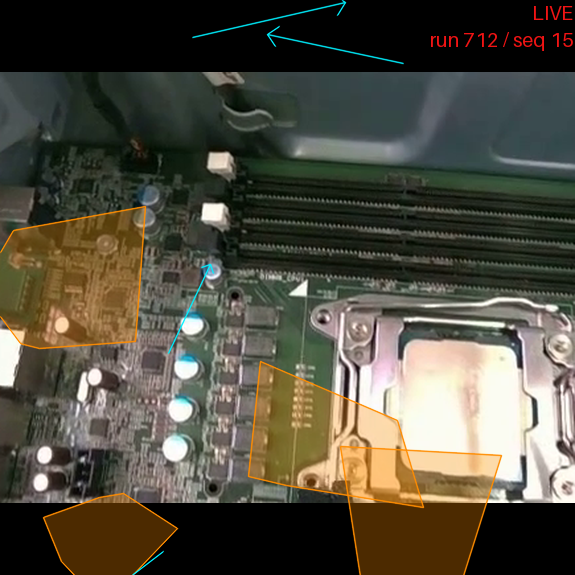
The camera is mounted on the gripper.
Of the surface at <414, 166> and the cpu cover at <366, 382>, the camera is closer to the cpu cover at <366, 382>.
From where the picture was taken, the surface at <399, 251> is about 19.2 cm away.
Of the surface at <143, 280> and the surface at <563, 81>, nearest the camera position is the surface at <563, 81>.
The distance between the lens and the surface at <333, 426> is 17.1 cm.
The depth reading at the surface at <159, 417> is 17.6 cm.
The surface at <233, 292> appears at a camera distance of 19.0 cm.
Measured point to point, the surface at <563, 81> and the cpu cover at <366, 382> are 11.0 cm apart.
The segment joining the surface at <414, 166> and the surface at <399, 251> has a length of 3.8 cm.
